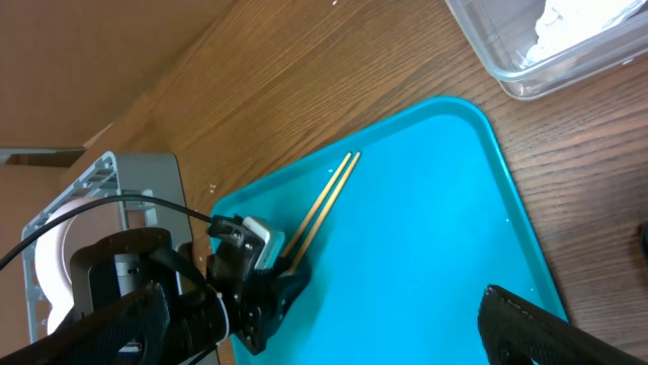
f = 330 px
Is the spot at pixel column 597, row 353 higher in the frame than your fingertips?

No.

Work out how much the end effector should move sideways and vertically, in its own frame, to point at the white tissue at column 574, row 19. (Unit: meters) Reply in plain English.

The in-plane displacement from the gripper axis to the white tissue at column 574, row 19 amounts to 0.187 meters right and 0.080 meters up.

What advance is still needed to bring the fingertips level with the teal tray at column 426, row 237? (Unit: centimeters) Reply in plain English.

Measured along the approach axis, the fingertips are short of the teal tray at column 426, row 237 by 21.0 centimeters.

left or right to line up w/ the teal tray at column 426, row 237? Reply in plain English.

To bring the tool in line with the teal tray at column 426, row 237, nudge it right.

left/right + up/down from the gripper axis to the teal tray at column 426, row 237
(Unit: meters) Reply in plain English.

The sideways and vertical offset from the gripper's axis to the teal tray at column 426, row 237 is 0.106 meters right and 0.120 meters down.

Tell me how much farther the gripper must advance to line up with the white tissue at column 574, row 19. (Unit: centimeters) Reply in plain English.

The axial distance from the jaws to the white tissue at column 574, row 19 is 20.0 centimeters.

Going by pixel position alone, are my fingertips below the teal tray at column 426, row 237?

Yes.

